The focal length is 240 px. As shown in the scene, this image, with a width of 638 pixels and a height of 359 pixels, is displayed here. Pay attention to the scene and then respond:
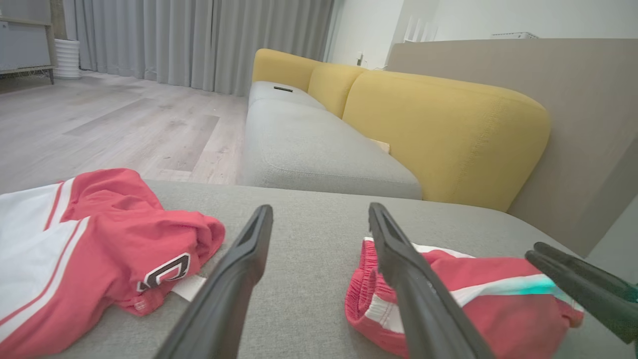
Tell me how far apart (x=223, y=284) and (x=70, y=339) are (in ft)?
0.643

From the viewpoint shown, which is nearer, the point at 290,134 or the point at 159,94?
the point at 290,134

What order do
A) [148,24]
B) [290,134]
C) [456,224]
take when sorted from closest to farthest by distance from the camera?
1. [456,224]
2. [290,134]
3. [148,24]

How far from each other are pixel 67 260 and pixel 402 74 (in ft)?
4.461

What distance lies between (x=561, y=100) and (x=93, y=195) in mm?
1178

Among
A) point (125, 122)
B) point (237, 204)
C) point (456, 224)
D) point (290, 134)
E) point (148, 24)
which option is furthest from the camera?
point (148, 24)

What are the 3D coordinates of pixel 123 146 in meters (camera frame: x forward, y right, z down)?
(1.271, -1.048, -0.237)

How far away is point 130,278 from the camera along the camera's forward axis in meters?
0.192

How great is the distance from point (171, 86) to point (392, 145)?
3.189m

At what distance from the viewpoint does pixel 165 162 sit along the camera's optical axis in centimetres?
122.9

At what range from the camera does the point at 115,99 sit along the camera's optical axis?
2.011m

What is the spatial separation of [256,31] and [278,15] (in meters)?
0.347

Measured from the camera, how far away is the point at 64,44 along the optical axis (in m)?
2.124

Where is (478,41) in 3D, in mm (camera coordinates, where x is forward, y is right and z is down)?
(1075, 721, -683)

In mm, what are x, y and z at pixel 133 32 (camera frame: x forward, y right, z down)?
(2807, -2246, -1918)

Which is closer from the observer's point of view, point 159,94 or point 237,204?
point 237,204

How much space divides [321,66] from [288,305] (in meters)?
2.586

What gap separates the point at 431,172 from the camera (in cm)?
84.8

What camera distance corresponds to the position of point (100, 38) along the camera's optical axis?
9.057 ft

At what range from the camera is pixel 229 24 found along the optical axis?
3039mm

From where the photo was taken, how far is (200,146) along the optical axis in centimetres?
151.2

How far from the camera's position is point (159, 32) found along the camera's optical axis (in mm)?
2864

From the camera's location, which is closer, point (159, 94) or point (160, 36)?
point (159, 94)
